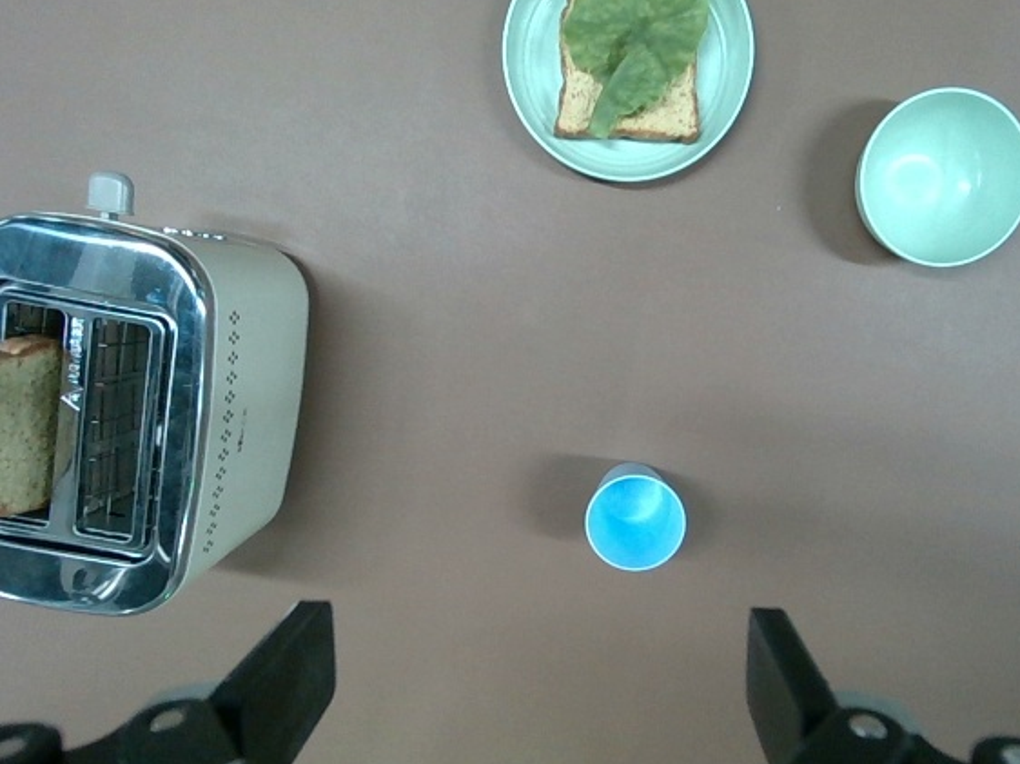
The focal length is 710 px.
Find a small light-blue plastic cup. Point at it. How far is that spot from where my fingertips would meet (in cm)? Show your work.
Where the fingertips would meet: pixel (542, 645), depth ≈ 16.4 cm
Small light-blue plastic cup: pixel (636, 523), depth ≈ 60.7 cm
Forward = object depth − fingertip depth = 60.7 − 16.4 = 44.3 cm
Right of the fingertips ≈ 5.3 cm
Down from the fingertips ≈ 6.2 cm
Distance = √(forward² + right² + down²) = √(44.3² + 5.3² + 6.2²) = 45.0 cm
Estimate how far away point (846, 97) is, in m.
0.582
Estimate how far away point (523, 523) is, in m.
0.629
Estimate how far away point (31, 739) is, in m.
0.102
